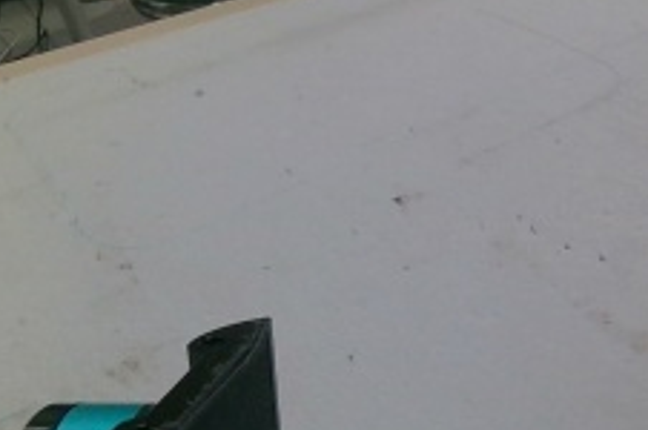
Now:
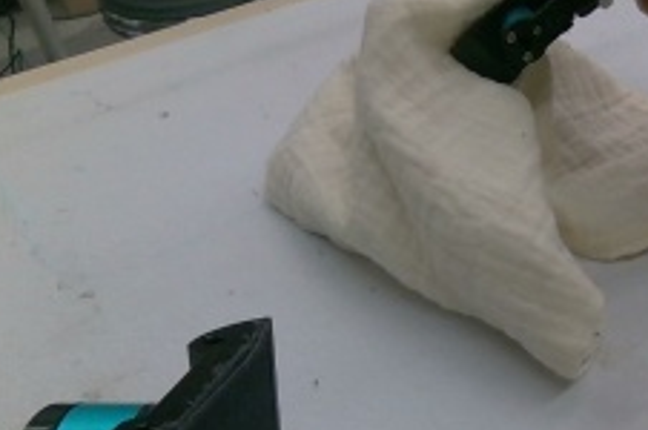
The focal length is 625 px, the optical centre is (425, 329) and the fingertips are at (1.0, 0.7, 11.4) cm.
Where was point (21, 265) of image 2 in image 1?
[61, 235]
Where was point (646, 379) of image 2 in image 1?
out of view
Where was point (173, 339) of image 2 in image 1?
[209, 311]
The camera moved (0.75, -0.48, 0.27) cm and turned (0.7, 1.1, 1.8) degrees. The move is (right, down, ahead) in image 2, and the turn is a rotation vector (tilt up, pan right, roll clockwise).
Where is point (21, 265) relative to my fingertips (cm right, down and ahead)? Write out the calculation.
Match in image 1: (61, 235)
Lens distortion: small
With the camera's turn undone = (61, 235) rotated by (-0.7, -1.1, -1.8) degrees = (43, 254)
Parallax in x = 43 - 21 = 22 px
Pixels from centre = 43 - 425 = -382 px
Depth = (focal length · move right - pixels from centre · move ahead) / parallax = (625 · 0.75 - (-382) · 0.27) / 22 = (468.75 - (-103.14)) / 22 = 571.89 / 22 = 26.0 cm
Right of the camera ≈ -17.0 cm
Down from the camera ≈ -2.7 cm
Offset = (right, down, depth) - fingertips = (-17.0, -2.7, 26.0) - (1.0, 0.7, 11.4) = (-18.0, -3.4, 14.6) cm
Between the fingers? no
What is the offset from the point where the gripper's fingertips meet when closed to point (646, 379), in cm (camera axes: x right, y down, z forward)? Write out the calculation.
Match in image 1: out of view, so can't triangulate
Estimated depth ≈ 20.4 cm
Right of the camera = (x - centre x) · depth / focal length = (646 - 425) · 20.4 / 625 = 7.2 cm
Down from the camera = (y - centre y) · depth / focal length = (379 - 329) · 20.4 / 625 = 1.6 cm
Offset = (right, down, depth) - fingertips = (7.2, 1.6, 20.4) - (1.0, 0.7, 11.4) = (6.2, 0.9, 9.0) cm
Between the fingers? no
